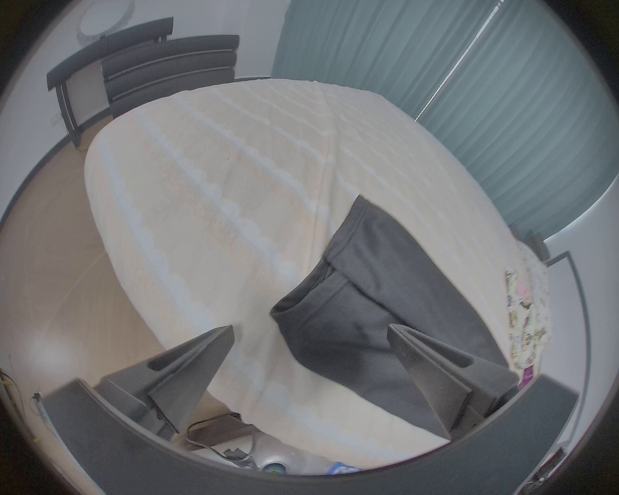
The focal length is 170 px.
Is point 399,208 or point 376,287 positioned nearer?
point 376,287

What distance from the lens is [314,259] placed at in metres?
0.15

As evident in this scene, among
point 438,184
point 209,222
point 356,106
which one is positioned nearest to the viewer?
point 209,222

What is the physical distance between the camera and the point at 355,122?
0.35 meters

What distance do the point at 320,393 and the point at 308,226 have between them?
0.479 ft

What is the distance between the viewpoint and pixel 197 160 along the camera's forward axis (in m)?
0.16

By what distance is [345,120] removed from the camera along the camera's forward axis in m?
0.33

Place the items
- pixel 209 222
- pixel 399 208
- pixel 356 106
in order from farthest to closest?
pixel 356 106, pixel 399 208, pixel 209 222

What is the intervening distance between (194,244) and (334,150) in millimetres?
233

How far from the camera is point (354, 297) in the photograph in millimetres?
146

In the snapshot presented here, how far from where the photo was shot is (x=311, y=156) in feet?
0.70

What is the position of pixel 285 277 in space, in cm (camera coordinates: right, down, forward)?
(-1.8, 2.4, 13.5)

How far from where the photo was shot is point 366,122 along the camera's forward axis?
0.38 metres

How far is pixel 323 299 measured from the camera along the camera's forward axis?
13.4 centimetres

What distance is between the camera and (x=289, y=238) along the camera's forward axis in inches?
5.95

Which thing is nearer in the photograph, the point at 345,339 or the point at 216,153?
the point at 345,339

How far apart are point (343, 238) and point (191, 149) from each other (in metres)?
0.21

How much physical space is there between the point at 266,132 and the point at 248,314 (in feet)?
0.78

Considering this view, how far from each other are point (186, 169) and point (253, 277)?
0.14 m

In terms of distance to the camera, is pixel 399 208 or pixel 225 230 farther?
pixel 399 208

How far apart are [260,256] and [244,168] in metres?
0.11

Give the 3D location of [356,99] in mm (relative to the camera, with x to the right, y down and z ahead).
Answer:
(188, -574, 505)

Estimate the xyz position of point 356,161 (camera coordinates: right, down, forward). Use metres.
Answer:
(0.079, -0.141, 0.251)
